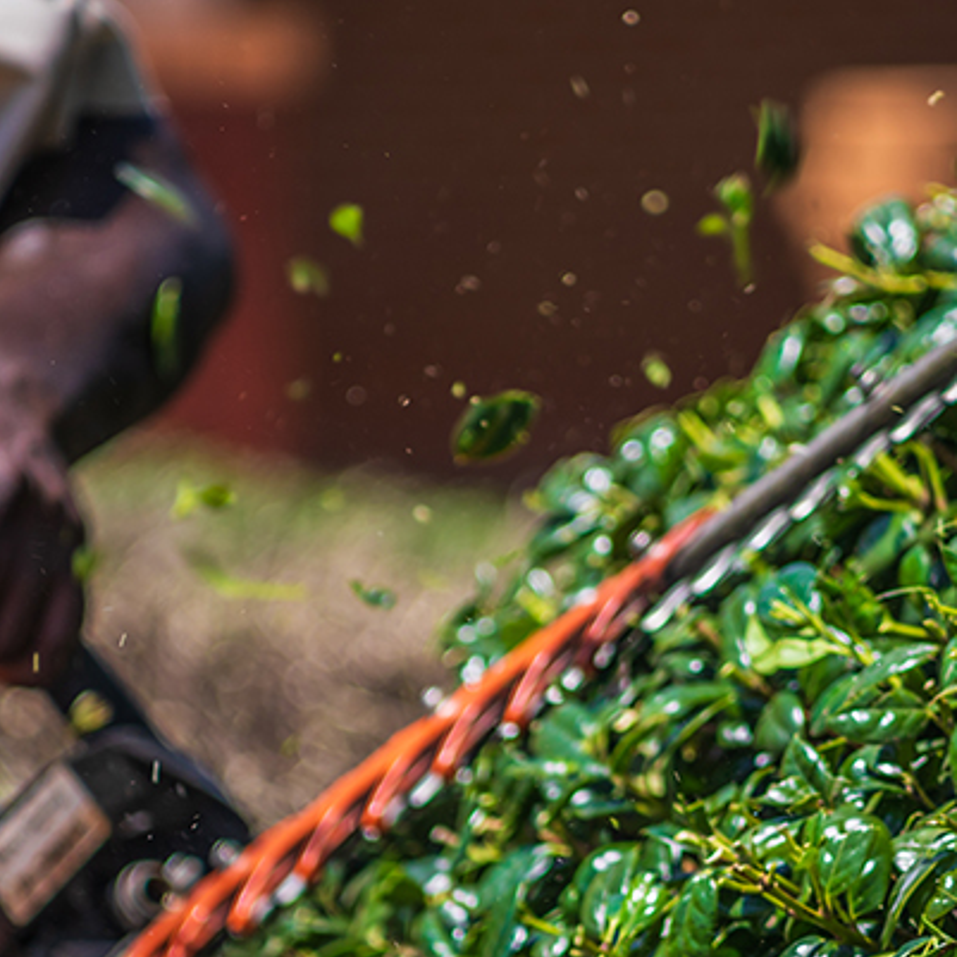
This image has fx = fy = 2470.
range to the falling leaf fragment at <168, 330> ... 1064 millimetres
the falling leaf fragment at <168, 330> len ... 44 millimetres
